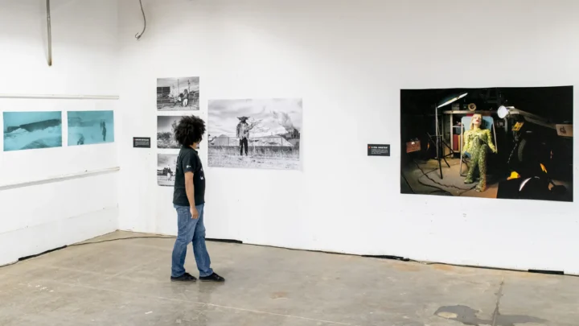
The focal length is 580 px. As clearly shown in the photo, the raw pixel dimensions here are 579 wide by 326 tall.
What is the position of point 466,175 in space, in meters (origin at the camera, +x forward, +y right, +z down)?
(6.07, 1.86, 0.13)

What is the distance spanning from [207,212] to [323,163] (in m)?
1.70

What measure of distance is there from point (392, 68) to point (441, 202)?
1.55 m

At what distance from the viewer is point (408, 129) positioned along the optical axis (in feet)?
20.6

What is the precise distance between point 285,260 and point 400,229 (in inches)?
52.5

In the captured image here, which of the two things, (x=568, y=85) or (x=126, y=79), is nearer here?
(x=568, y=85)

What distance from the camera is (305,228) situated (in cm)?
685

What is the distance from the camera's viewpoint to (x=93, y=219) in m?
7.49

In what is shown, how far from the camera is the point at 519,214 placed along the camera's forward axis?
5898 mm

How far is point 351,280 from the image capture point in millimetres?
5680

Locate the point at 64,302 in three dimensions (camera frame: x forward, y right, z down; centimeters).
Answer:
(508, -198, 122)

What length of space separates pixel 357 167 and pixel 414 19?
1726 millimetres

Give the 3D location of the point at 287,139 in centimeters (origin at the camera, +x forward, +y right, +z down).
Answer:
(687, -2, -28)

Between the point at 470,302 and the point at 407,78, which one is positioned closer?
the point at 470,302

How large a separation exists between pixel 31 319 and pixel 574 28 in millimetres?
5577

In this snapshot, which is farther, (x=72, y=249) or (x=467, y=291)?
(x=72, y=249)

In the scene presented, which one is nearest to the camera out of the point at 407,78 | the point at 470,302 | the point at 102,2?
the point at 470,302

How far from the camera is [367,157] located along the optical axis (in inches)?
255

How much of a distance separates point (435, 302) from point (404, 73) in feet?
8.22

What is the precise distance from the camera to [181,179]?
215 inches

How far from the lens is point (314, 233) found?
682 centimetres

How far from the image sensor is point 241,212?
7164 millimetres

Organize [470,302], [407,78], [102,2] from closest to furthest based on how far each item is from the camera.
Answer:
[470,302] → [407,78] → [102,2]
